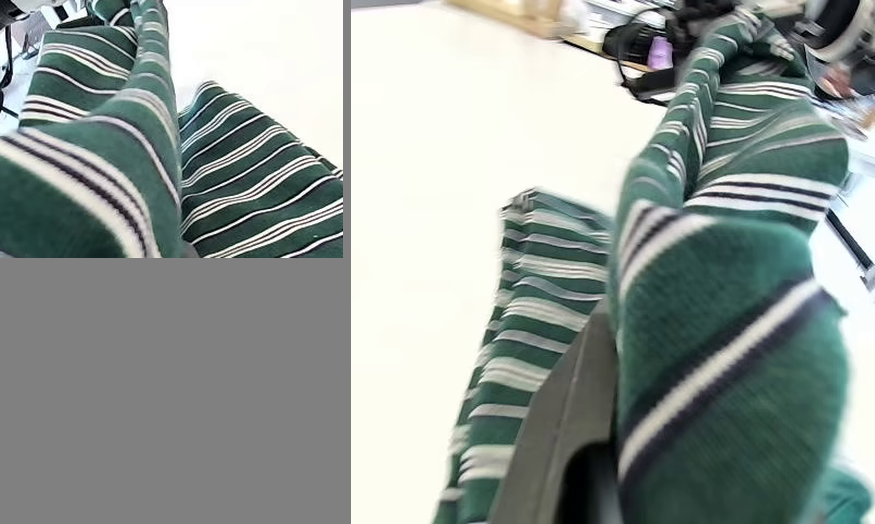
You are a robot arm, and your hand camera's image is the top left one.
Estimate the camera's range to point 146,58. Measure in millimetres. 118 mm
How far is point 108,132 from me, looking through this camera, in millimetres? 65 mm
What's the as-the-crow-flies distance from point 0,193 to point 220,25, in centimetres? 39.1 cm
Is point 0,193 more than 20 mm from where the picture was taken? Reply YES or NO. YES
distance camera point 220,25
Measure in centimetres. 41.2 cm
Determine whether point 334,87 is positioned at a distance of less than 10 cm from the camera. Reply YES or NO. NO
